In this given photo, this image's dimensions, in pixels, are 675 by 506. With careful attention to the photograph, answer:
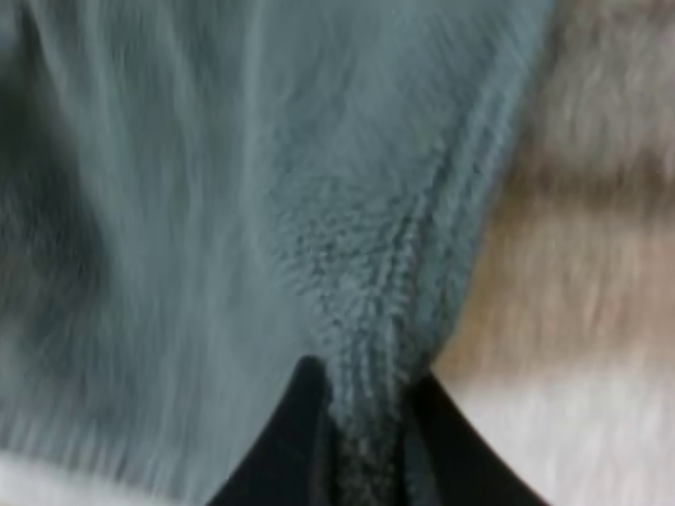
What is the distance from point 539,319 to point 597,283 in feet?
0.055

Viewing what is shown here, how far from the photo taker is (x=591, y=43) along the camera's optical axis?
157 mm

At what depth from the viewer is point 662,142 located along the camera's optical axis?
0.152 m

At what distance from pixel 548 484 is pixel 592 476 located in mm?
12

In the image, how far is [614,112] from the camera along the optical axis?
15.7 cm

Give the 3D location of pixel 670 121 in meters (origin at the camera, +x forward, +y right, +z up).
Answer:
(0.150, 0.063, 0.025)

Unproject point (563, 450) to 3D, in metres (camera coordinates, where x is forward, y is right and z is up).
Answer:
(0.178, 0.051, -0.045)

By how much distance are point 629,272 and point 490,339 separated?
0.126ft

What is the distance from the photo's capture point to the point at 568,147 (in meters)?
0.164

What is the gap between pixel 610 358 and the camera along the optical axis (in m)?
0.167

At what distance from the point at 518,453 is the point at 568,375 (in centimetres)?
2.5

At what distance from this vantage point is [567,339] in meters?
0.173

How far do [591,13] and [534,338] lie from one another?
71 millimetres

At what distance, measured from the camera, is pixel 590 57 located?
0.158m

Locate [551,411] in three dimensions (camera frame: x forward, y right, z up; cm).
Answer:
(17.9, 4.9, -3.6)

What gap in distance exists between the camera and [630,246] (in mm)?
160

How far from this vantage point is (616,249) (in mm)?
162
